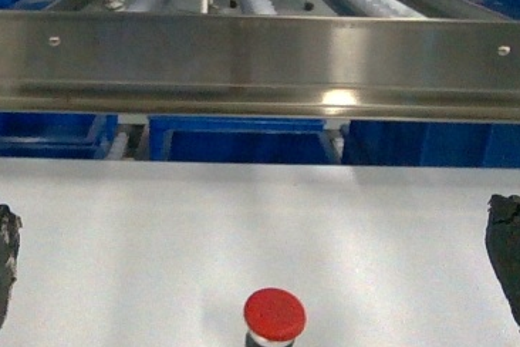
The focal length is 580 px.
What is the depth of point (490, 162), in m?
0.897
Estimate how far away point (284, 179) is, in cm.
59.0
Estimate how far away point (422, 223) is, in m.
0.539
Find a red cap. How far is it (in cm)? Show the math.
Pixel: (273, 313)
Edges: (245, 304), (304, 324)
Size in pixels = √((304 − 245)² + (324 − 304)²) = 62 px
True size ≈ 3.7 cm
Depth = focal length × true size ÷ size in pixels = 580 × 3.7 ÷ 62 = 34.6 cm
